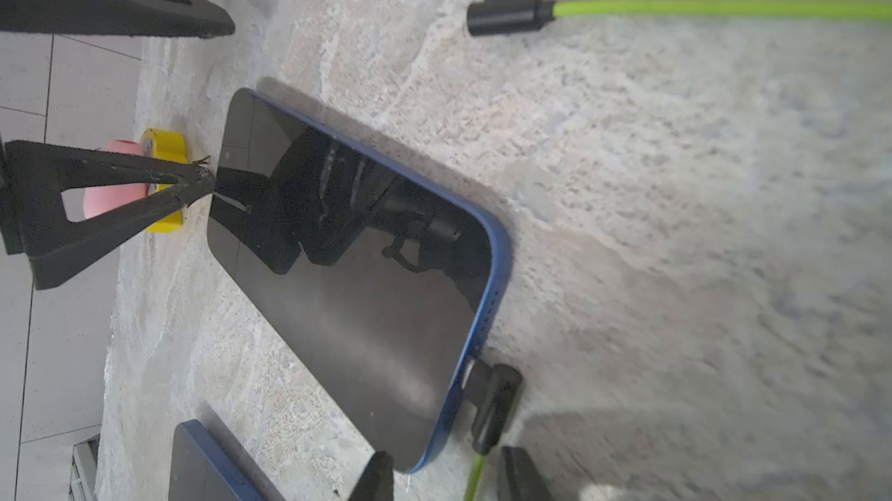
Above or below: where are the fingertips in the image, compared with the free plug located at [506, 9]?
below
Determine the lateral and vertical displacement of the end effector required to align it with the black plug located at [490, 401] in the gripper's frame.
right by 0.2 in / up by 0.4 in
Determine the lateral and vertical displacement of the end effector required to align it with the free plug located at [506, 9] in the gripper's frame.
right by 0.3 in / up by 3.4 in
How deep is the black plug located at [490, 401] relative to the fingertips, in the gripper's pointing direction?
approx. 0.3 in
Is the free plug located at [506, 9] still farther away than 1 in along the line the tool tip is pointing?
yep
